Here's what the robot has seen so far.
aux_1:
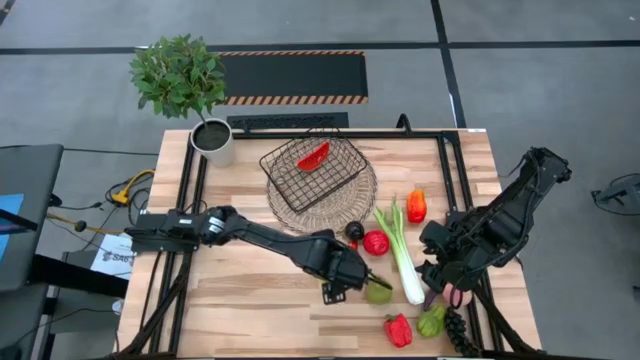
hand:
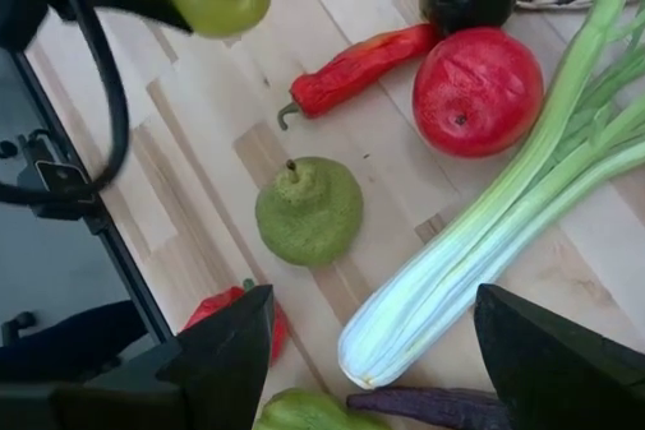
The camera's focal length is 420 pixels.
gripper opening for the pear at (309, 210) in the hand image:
3.1 inches
